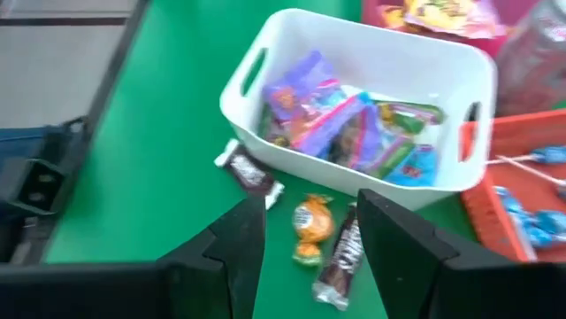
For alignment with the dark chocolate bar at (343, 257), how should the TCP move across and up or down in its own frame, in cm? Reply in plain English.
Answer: To line the gripper up with the dark chocolate bar at (343, 257) in its own frame, it should move 4 cm to the right and 10 cm down.
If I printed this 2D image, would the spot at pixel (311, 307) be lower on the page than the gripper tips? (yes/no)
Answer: Yes.
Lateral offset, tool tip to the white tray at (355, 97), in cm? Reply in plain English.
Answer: Seen from the wrist camera, the white tray at (355, 97) is offset from the fingertips by 5 cm to the right.
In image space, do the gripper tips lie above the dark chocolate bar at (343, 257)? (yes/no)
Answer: Yes.
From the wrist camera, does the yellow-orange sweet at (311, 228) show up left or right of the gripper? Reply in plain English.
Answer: Measured against the claw, the yellow-orange sweet at (311, 228) lies right.
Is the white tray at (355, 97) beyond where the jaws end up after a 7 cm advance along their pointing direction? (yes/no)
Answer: yes
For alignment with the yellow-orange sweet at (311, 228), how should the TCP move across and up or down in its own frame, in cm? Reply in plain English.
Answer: Aligning the claw with the yellow-orange sweet at (311, 228) in the gripper frame takes 2 cm to the right and 8 cm down.
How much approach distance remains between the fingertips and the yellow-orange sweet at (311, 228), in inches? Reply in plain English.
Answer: The forward distance from the fingertips along the tool axis to the yellow-orange sweet at (311, 228) is 4 in.
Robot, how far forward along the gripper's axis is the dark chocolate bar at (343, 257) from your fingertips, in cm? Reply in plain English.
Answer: In the gripper's forward direction, the gap from the tips to the dark chocolate bar at (343, 257) measures 9 cm.
